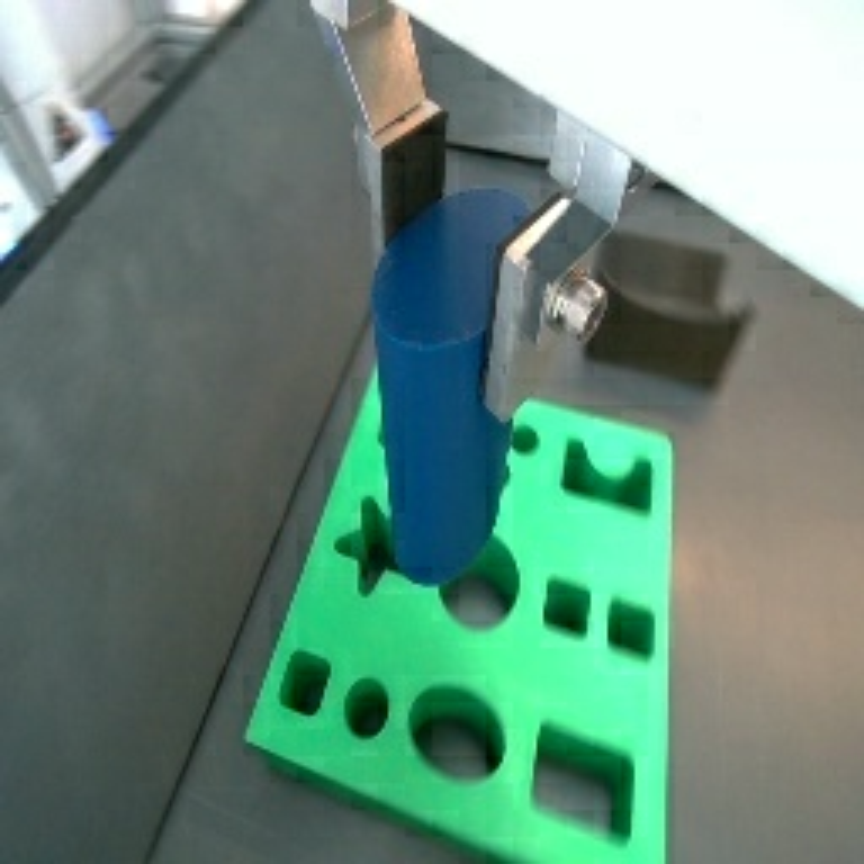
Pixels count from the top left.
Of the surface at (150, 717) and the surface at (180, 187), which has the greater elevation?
The surface at (180, 187).

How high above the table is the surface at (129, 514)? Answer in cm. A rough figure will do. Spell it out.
Eight centimetres.

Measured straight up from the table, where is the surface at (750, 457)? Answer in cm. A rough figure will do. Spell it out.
Zero centimetres.

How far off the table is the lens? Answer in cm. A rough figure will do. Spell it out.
Thirty-six centimetres.

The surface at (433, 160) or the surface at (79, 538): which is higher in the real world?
The surface at (433, 160).

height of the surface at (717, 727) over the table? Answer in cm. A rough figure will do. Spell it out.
Zero centimetres.

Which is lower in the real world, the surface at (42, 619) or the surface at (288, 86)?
The surface at (42, 619).

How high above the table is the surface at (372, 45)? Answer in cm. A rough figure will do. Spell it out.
Thirty-one centimetres.

